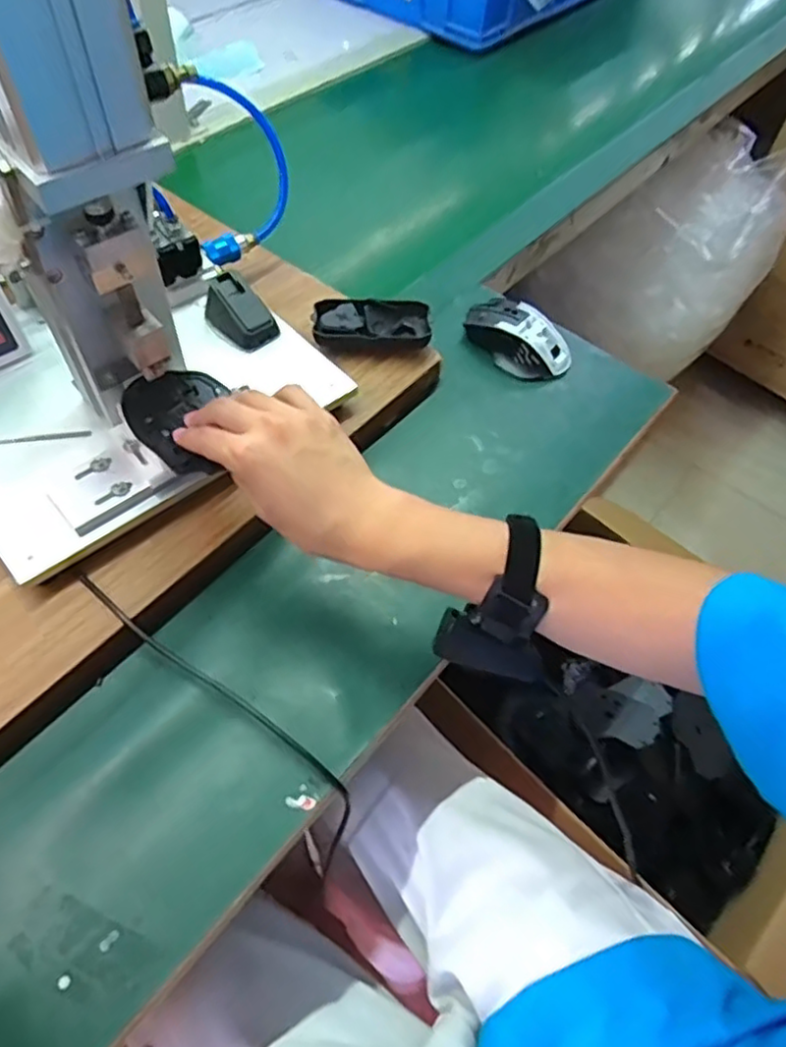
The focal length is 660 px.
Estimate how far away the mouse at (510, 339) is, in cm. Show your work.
Edge pixels: (478, 304), (560, 378)
Physical span ~ 11.1 cm
Apparent span = sqrt((560 - 478)**2 + (378 - 304)**2) = 110 px
Depth = focal length * physical span / apparent span = 660 * 11.1 / 110 = 66.6 cm
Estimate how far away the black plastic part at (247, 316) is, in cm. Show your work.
Edge pixels: (211, 279), (269, 343)
Physical span ~ 7.6 cm
Apparent span = sqrt((269 - 211)**2 + (343 - 279)**2) = 86 px
Depth = focal length * physical span / apparent span = 660 * 7.6 / 86 = 58.3 cm
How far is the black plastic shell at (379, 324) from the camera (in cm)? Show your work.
Edge pixels: (312, 324), (430, 324)
Physical span ~ 11.1 cm
Apparent span = 430 - 312 = 118 px
Depth = focal length * physical span / apparent span = 660 * 11.1 / 118 = 62.1 cm
